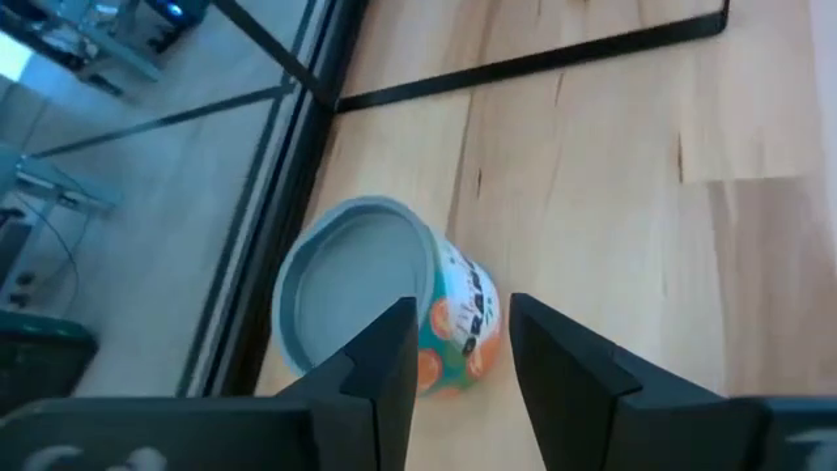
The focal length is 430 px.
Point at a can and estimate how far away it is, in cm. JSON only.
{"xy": [368, 259], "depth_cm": 15.0}
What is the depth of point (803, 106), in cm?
14.1
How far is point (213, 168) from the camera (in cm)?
174.1
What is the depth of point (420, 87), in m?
0.238
